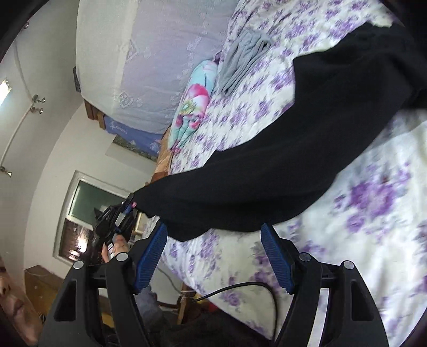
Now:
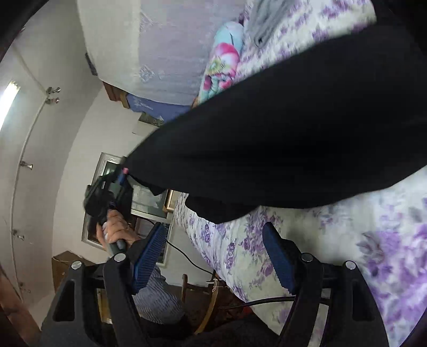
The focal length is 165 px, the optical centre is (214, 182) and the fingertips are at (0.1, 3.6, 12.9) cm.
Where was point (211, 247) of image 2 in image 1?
[178, 261]
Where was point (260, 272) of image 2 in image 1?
[209, 269]
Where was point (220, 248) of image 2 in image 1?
[185, 260]
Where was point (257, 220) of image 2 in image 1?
[208, 237]
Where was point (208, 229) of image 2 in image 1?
[175, 247]
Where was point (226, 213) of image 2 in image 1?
[192, 231]
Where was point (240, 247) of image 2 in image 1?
[197, 257]
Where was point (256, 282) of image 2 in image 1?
[208, 277]
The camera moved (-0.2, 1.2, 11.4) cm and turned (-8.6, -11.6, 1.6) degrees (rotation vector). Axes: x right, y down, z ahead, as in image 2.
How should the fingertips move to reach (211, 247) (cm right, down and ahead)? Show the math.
In image 1: (178, 261)
Lens distortion: too large to triangulate
Depth ~ 33.6 cm
Right of the camera ~ -0.7 cm
Down from the camera ~ 14.2 cm
Offset = (right, down, depth) - fingertips = (-0.7, 14.2, 33.6) - (0.1, 3.6, 12.9) = (-0.8, 10.6, 20.7) cm
Would closing now pinch that exact spot? no
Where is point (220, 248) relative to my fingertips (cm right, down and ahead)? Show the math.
In image 1: (185, 260)
Lens distortion: too large to triangulate
Depth ~ 29.0 cm
Right of the camera ~ 1.1 cm
Down from the camera ~ 12.3 cm
Offset = (right, down, depth) - fingertips = (1.1, 12.3, 29.0) - (0.1, 3.6, 12.9) = (1.0, 8.7, 16.1) cm
Would closing now pinch that exact spot? no
